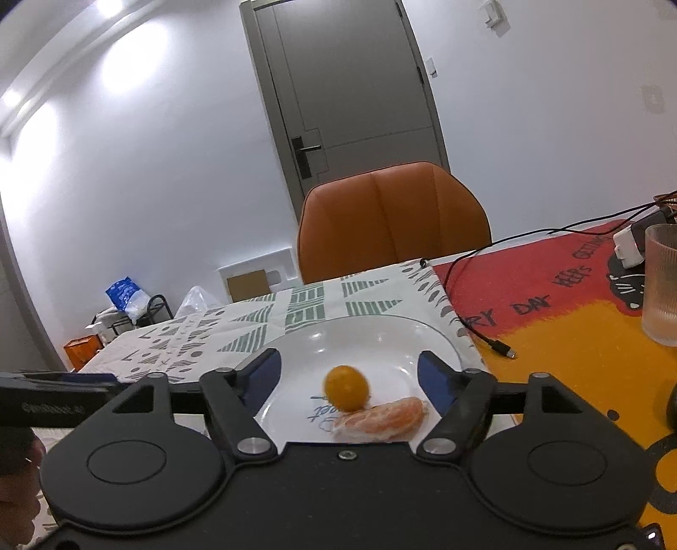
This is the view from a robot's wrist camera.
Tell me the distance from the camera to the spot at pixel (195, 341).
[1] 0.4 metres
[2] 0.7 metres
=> 1
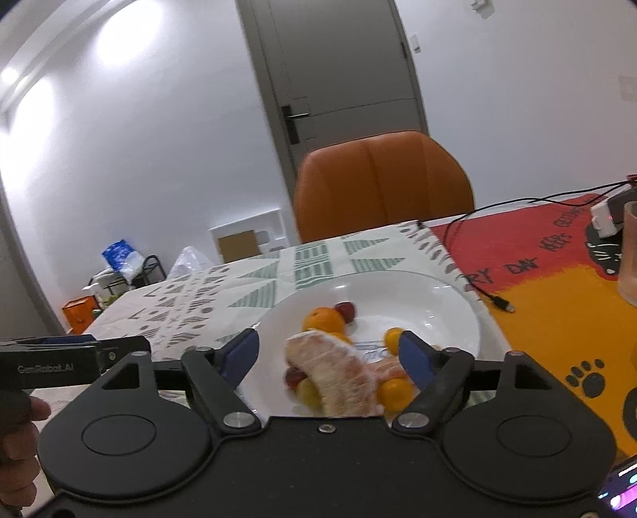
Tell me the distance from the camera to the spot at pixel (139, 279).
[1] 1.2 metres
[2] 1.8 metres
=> 2
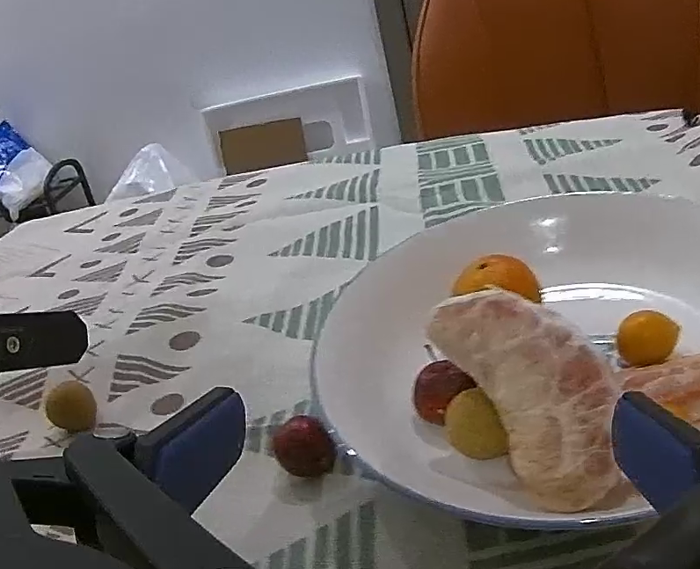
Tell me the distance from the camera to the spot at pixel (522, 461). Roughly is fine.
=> 0.2 metres.
